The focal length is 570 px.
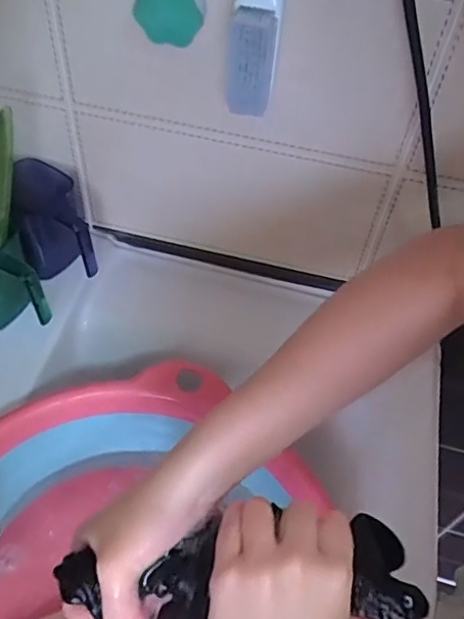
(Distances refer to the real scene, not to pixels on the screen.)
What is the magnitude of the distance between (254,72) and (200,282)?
0.275 meters

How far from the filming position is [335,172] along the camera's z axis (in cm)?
50.1

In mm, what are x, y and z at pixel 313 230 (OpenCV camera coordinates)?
(81, -80, 566)

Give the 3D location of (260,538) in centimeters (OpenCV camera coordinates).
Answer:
(1.5, 12.0, 30.6)

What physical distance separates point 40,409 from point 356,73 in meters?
0.373

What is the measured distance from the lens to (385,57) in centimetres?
40.5

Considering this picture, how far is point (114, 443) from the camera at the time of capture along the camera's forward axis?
0.528m

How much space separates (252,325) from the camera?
2.028ft

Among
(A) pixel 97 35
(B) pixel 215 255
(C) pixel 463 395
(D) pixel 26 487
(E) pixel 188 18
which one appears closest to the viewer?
(E) pixel 188 18

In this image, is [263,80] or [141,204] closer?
[263,80]

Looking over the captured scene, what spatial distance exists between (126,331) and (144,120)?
0.742ft

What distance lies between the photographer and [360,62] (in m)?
0.417

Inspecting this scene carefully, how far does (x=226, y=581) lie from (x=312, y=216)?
355 millimetres

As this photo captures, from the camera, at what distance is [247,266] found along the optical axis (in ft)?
2.057

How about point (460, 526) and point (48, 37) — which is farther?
point (460, 526)

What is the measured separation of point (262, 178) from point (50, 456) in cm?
31.6

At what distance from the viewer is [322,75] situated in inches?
17.34

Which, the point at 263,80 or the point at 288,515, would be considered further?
the point at 263,80

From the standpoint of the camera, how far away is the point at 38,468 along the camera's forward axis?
50.7 centimetres

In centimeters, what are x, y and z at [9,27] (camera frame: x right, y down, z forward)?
(-18.7, -23.8, 46.4)

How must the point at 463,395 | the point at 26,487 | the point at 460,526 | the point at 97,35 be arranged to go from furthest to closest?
the point at 460,526, the point at 463,395, the point at 26,487, the point at 97,35

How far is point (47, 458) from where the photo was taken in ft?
1.665

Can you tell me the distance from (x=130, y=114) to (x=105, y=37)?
0.238 ft
